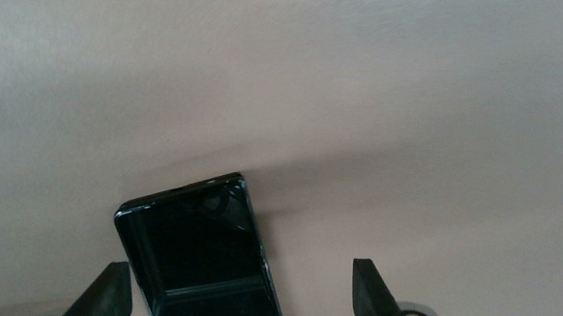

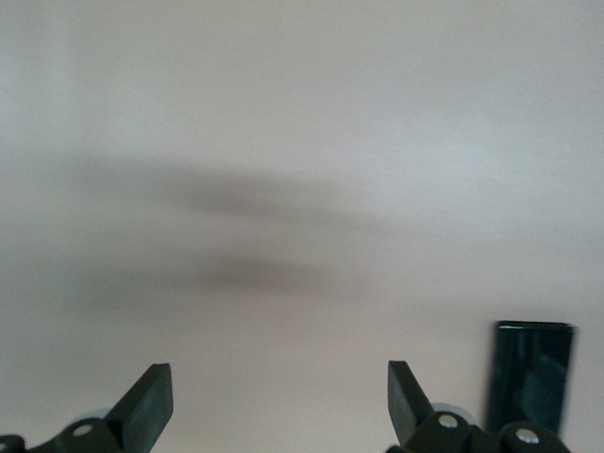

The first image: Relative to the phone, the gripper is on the right.
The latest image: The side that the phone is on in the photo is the right.
